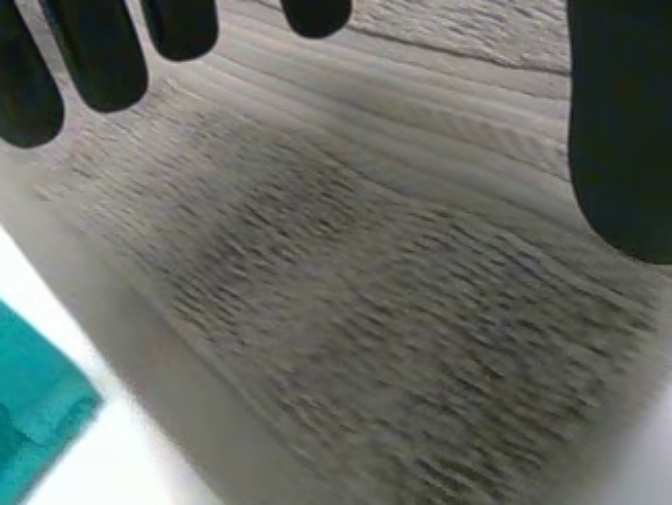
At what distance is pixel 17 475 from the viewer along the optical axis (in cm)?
17.3

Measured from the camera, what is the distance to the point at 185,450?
0.522ft

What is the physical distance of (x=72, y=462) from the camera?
0.168 m

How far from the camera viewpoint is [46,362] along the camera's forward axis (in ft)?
0.624

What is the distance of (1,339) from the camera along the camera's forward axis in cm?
20.2

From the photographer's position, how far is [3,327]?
20.5 centimetres
